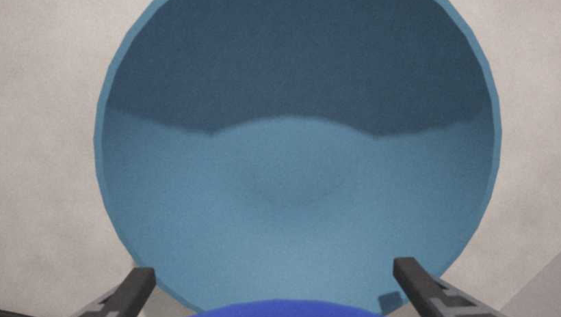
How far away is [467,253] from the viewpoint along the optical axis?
0.580ft

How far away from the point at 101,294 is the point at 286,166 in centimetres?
13.7

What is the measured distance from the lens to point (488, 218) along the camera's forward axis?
17.2 centimetres

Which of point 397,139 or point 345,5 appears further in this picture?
point 397,139

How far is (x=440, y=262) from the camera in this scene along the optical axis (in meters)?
0.130

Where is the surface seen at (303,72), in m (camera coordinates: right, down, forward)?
(0.011, -0.043, 0.144)

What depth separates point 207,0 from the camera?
0.358 ft

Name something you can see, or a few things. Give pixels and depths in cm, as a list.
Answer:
- bowl [296, 143]: 15.3 cm

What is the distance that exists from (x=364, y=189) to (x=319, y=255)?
1.70 inches

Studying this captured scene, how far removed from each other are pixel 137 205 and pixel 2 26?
11.0 cm

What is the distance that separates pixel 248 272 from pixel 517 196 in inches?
6.26

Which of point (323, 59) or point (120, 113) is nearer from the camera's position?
point (120, 113)

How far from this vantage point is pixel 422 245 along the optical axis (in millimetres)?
139

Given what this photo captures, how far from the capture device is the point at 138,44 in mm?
105

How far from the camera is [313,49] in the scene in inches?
5.40

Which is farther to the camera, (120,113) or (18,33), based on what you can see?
(18,33)

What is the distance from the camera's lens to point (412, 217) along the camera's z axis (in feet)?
0.477

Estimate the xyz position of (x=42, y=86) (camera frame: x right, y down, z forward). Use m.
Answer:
(-0.120, -0.036, 0.146)
